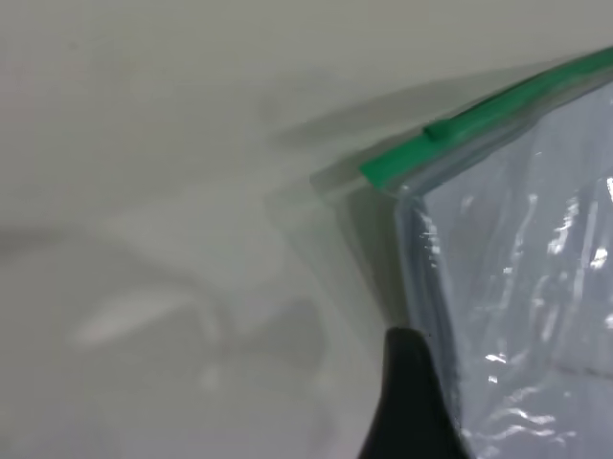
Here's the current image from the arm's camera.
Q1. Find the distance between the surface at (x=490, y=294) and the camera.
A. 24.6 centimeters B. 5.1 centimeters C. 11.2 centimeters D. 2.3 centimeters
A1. A

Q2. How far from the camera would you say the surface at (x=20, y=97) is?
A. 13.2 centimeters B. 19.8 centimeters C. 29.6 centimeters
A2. B

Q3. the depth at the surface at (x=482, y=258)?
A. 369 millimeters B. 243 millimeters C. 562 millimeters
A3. B

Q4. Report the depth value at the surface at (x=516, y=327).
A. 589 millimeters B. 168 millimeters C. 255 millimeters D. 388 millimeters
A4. C

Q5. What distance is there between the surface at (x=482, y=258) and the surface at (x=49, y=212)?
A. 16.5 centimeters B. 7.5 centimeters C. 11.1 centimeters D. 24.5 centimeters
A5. A

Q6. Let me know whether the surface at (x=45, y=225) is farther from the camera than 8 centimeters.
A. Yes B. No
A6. A

